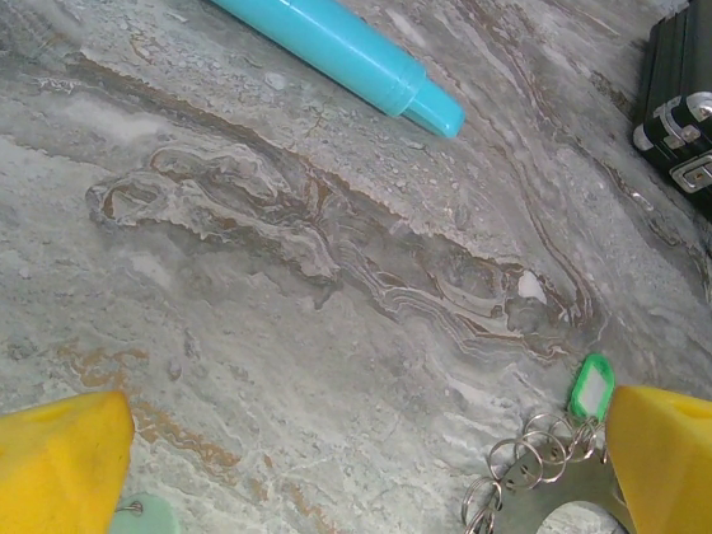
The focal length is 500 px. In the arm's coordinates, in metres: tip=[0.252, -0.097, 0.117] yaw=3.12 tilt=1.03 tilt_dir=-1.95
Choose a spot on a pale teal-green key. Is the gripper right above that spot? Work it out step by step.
Pale teal-green key: pixel (144, 516)
Where the gripper would land: (217, 450)
Offset right in the image ≈ -0.021 m
Offset up in the image ≈ -0.020 m
Image right, in the arm's axes = (cos(yaw), sin(yaw)) = (cos(3.12), sin(3.12)) = (-1.000, 0.022)
Image up, in the arm's axes = (-sin(yaw), cos(yaw)) = (-0.022, -1.000)
Move = offset right × image right + offset up × image up = -0.021 × (-1.000, 0.022) + (-0.020) × (-0.022, -1.000) = (0.021, 0.020) m
Goal = tip + move = (0.252, -0.097) + (0.021, 0.020) = (0.273, -0.077) m
Length of the move = √(0.021² + 0.020²) = 0.029 m
Lined up (within 0.02 m)? 0.029 ≥ 0.02, so no
